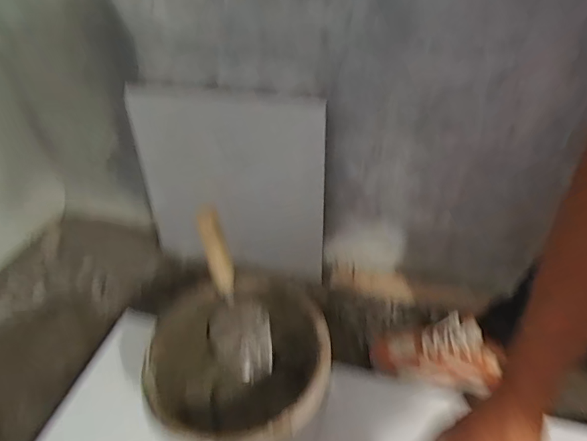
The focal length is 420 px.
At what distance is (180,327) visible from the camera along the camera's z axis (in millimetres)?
598

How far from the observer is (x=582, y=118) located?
645mm

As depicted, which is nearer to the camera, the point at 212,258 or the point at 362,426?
the point at 212,258

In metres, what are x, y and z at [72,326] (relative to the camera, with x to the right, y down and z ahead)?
(-0.456, 0.219, 0.872)

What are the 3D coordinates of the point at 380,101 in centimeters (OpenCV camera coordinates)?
(14.3, -19.4, 69.2)

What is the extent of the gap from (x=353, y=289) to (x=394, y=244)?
0.132 metres

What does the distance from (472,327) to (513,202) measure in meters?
0.252

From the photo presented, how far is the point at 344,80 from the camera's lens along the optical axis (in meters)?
0.699

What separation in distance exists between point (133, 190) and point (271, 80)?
0.546 m

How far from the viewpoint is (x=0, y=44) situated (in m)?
0.767

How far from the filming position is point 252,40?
0.735 meters

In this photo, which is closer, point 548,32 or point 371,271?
point 548,32

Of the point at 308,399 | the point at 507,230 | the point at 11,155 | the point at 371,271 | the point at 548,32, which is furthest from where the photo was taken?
the point at 11,155

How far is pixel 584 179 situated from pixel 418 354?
18.55 inches

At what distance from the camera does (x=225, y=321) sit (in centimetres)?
66.4

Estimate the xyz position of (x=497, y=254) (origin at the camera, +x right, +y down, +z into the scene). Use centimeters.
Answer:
(39.4, 6.6, 81.8)

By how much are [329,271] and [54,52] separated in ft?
2.195

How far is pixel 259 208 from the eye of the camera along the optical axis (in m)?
0.787

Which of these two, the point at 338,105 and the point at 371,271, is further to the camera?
the point at 371,271

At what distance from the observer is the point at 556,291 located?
34.6 centimetres

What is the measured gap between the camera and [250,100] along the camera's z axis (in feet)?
2.401

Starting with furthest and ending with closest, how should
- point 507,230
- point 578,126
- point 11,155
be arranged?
1. point 11,155
2. point 507,230
3. point 578,126

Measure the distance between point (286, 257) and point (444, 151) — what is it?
357 millimetres
